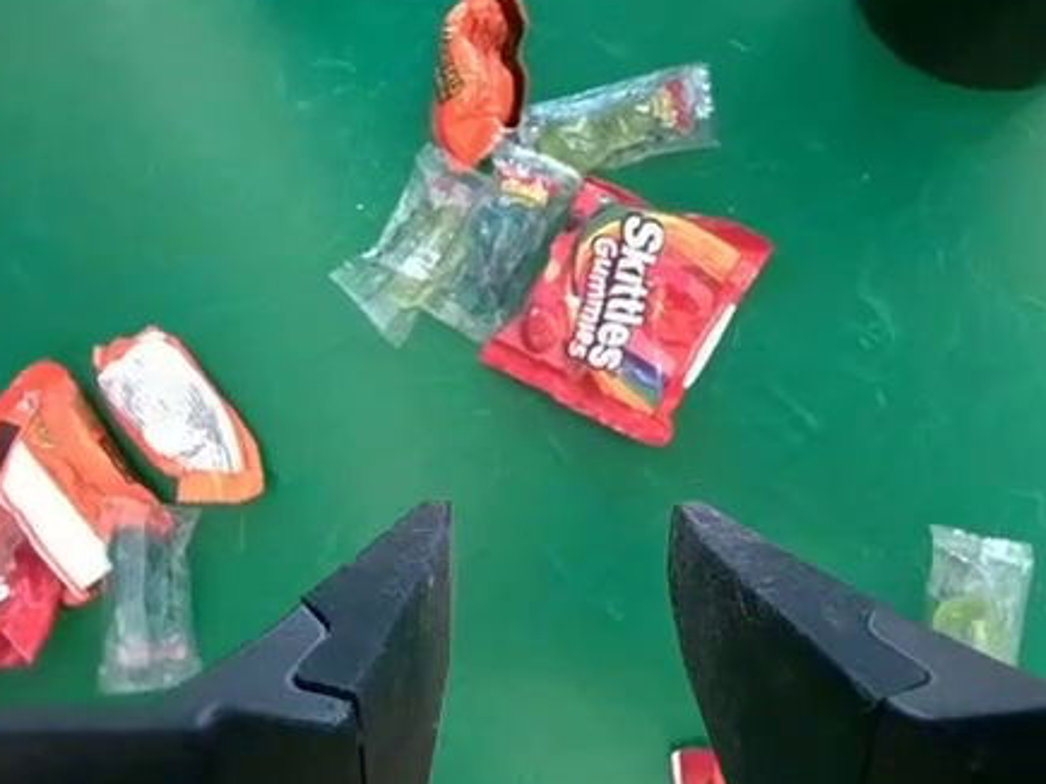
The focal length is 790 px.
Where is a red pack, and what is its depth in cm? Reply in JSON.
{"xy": [609, 342], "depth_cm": 28.5}
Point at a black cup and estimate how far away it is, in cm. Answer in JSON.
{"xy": [999, 37], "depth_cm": 27.6}
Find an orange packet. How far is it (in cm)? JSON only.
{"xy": [479, 70], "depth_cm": 30.3}
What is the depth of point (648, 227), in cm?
29.5
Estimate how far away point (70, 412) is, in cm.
30.1
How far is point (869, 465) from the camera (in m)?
0.290
